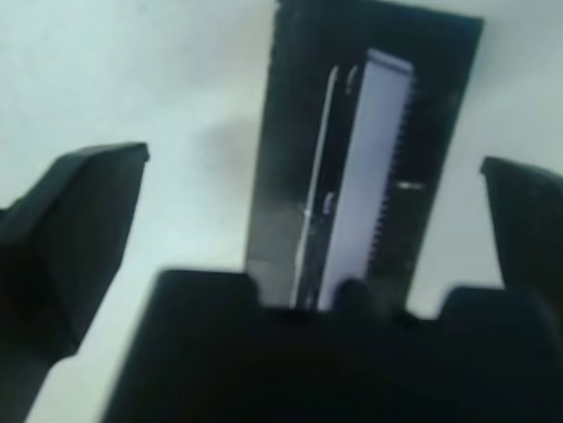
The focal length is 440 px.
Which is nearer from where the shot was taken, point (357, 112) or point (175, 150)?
point (357, 112)

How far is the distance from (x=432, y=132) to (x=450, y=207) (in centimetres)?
4.1

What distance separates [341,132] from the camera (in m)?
0.126

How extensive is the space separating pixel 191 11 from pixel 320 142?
0.187ft

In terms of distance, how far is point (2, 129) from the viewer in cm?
14.9

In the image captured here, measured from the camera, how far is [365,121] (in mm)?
124

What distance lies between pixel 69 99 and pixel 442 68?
0.115 metres

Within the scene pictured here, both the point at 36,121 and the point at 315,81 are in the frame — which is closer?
the point at 315,81

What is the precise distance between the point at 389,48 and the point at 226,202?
7.6 cm

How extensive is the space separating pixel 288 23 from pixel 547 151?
0.101 m

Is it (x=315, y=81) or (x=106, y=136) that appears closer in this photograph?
(x=315, y=81)

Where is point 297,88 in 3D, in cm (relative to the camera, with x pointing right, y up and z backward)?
(0.5, 3.4, -12.2)

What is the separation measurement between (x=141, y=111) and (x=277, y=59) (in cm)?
5.3

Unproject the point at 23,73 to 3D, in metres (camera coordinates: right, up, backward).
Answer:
(-0.080, 0.043, -0.143)

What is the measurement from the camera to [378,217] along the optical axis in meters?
0.135

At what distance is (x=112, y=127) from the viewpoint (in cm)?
14.9

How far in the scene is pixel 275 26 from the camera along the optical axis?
11.5cm

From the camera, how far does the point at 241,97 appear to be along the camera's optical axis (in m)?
0.145

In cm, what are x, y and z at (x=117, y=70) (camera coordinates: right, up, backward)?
(-5.2, 4.4, -14.3)

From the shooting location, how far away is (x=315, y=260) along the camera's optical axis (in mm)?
142

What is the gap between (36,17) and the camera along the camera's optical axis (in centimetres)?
13.7
